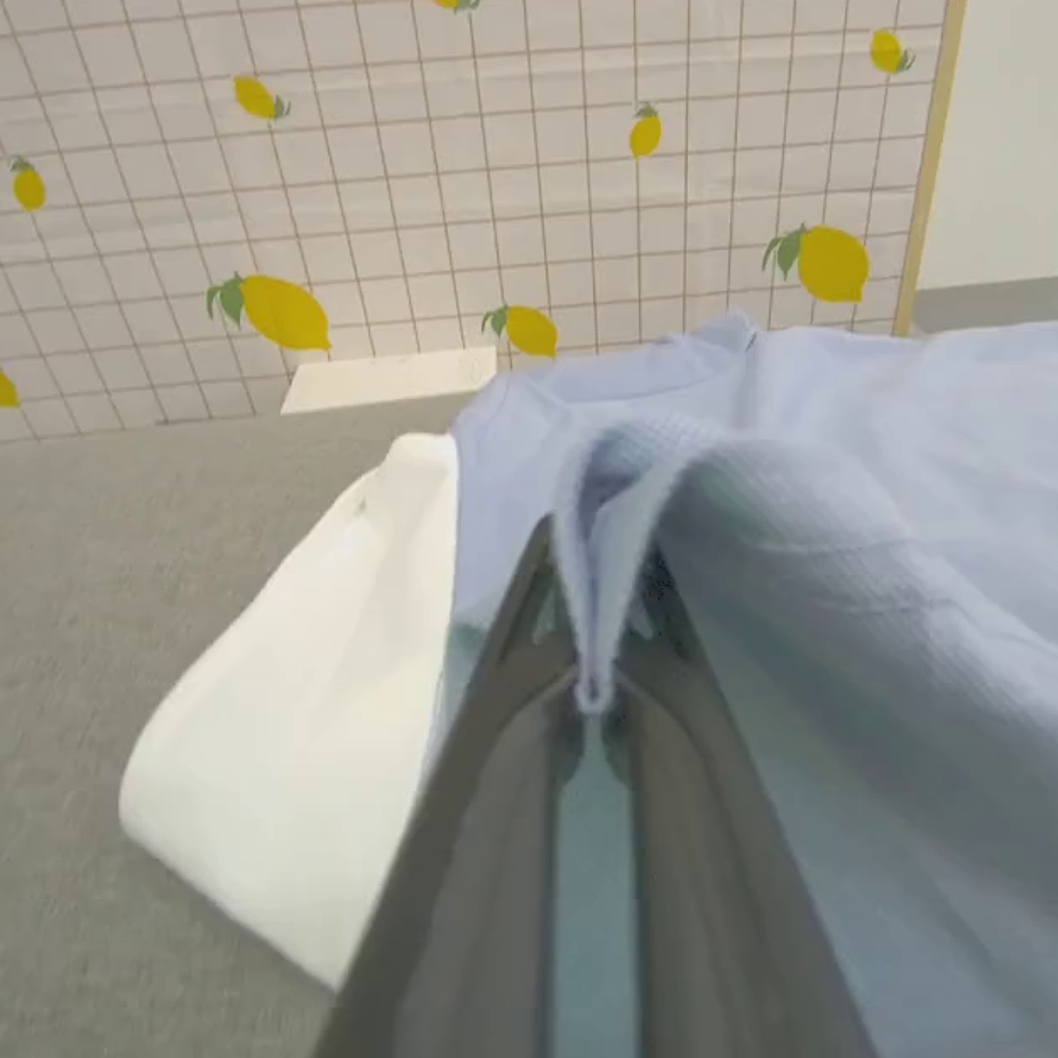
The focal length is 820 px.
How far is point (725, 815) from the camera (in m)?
0.066
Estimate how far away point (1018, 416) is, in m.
0.332
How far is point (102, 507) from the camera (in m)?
0.345
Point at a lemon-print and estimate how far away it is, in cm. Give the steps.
Position in the image: (823, 250)
Edge pixels: (769, 244), (866, 276)
Size in pixels = √((866 − 769)² + (276 − 244)²) = 102 px
Actual size ≈ 11.8 cm
Distance from the camera = focal length × actual size ÷ size in pixels = 820 × 11.8 ÷ 102 = 94.9 cm
